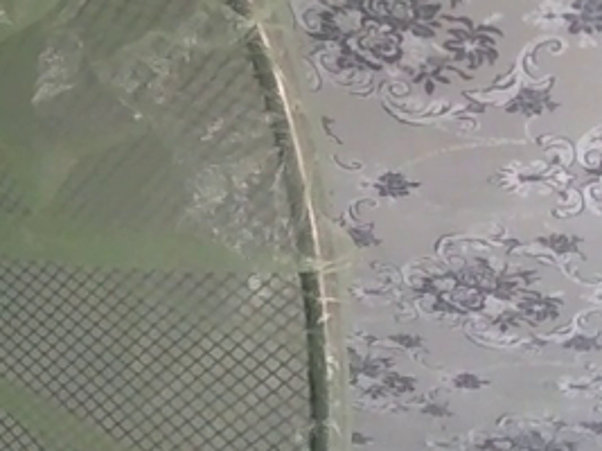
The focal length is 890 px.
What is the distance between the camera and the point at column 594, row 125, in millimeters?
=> That's 241 millimeters.
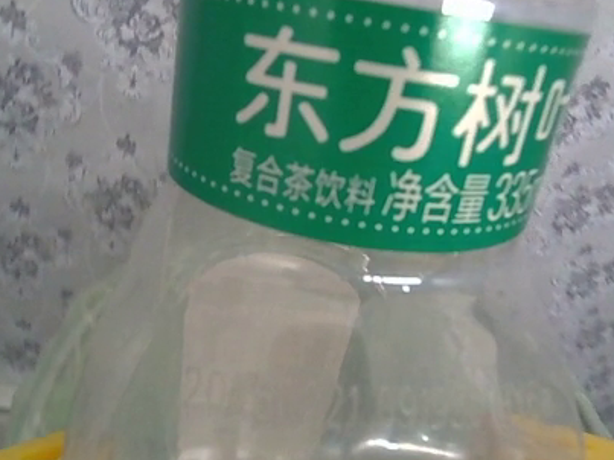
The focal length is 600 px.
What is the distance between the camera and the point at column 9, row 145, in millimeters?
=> That's 323 millimeters.
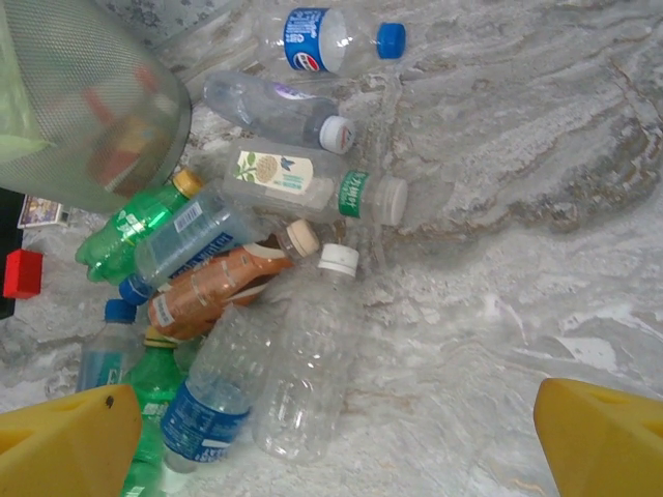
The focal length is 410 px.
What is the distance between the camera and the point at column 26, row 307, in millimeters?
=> That's 551 millimeters.
